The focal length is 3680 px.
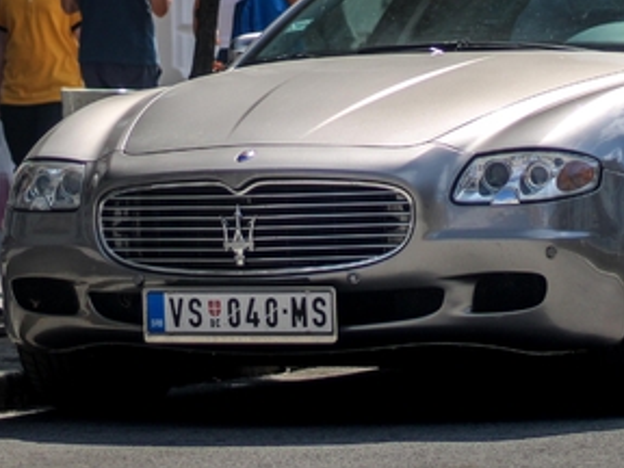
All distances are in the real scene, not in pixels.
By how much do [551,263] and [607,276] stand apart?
20 centimetres

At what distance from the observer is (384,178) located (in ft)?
32.4

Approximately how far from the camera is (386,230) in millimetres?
9921

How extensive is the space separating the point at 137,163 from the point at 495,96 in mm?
1017

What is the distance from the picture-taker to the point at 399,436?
9.88 metres

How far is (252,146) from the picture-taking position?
10.1 meters

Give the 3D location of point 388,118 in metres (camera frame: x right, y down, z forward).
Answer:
(0.21, -0.32, 10.19)

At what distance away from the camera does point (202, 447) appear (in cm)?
967

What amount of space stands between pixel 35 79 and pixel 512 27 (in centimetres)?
654

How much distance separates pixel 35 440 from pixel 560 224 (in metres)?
1.55

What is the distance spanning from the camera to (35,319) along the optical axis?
10632 millimetres

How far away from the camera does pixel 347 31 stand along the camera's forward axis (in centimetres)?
1203

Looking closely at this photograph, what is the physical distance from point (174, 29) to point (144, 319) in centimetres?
1541

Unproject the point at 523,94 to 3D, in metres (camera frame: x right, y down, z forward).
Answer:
(0.59, -0.39, 10.30)

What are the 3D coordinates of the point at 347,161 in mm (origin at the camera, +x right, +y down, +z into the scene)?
(96, -196, 9934)

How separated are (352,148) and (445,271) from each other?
0.43 metres

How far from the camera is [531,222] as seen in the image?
9906 mm

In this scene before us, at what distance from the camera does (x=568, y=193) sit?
996cm
